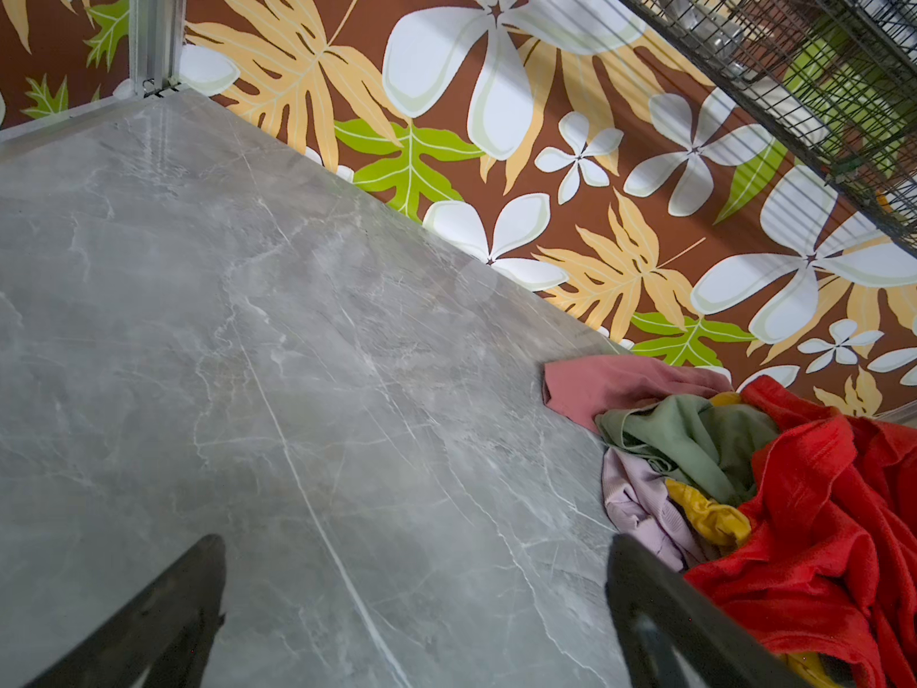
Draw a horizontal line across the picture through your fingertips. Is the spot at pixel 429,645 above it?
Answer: No.
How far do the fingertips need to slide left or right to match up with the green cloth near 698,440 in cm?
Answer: Lining my fingers up with the green cloth near 698,440 takes a sideways move of 28.1 cm to the right.
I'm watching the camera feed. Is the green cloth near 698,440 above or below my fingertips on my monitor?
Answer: The green cloth near 698,440 appears above the fingertips in the camera image.
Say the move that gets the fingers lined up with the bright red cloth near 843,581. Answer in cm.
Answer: The alignment correction needed for the bright red cloth near 843,581 in the gripper's own frame is 30.4 cm to the right and 17.6 cm down.
